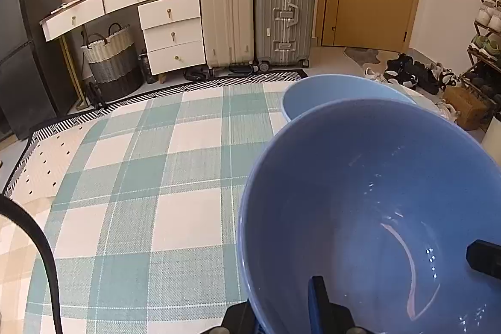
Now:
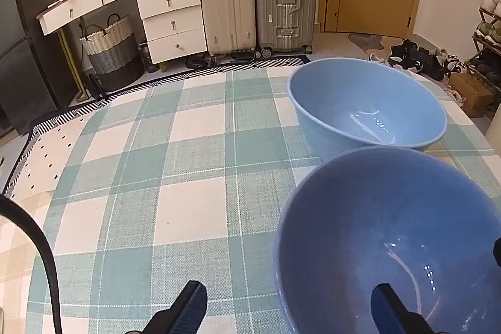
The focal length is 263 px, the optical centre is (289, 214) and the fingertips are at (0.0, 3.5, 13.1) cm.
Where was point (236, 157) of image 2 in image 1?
[232, 169]
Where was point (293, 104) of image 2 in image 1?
[285, 120]
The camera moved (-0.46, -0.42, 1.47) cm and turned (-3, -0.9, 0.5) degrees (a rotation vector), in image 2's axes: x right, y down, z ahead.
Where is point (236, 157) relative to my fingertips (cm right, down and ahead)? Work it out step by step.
Same point in image 1: (232, 169)
Lens distortion: small
With the camera's turn undone = (232, 169) rotated by (3, 0.9, -0.5) degrees = (235, 155)
Disparity in y = 155 − 157 = -2 px, too small to triangulate
Depth ≈ 35.3 cm
Right of the camera ≈ -7.2 cm
Down from the camera ≈ -7.9 cm
From the fingertips = (right, down, depth) − fingertips = (-7.2, -7.9, 35.3) − (0.0, 3.5, 13.1) = (-7.2, -11.4, 22.2) cm
Would closing now pinch that exact spot? no
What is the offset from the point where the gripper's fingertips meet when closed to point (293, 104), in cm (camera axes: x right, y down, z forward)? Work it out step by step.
Same point in image 1: (285, 120)
Lens distortion: small
With the camera's turn undone = (285, 120) rotated by (3, 0.9, -0.5) degrees = (288, 104)
Disparity in x = 288 − 293 = -5 px, too small to triangulate
Depth ≈ 25.9 cm
Right of the camera ≈ 0.4 cm
Down from the camera ≈ -11.5 cm
From the fingertips = (right, down, depth) − fingertips = (0.4, -11.5, 25.9) − (0.0, 3.5, 13.1) = (0.4, -15.0, 12.8) cm
Would closing now pinch that exact spot? no
